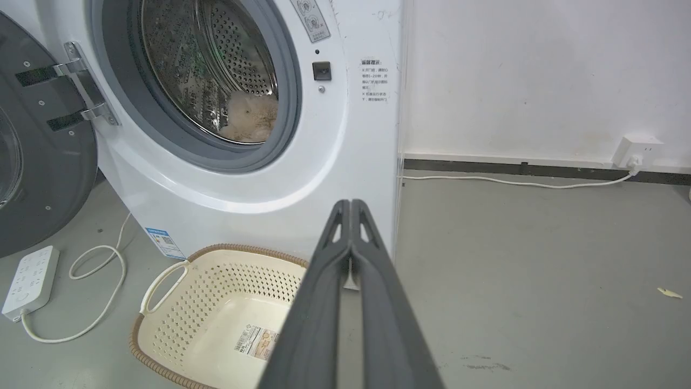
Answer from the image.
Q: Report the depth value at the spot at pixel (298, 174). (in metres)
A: about 0.46 m
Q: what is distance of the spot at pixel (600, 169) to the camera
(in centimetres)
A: about 79 cm
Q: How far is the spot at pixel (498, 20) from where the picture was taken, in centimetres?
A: about 65 cm
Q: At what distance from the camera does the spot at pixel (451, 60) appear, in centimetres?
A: about 73 cm
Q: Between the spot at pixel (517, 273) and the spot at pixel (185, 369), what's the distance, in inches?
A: about 30 in
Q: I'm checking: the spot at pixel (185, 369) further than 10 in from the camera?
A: yes
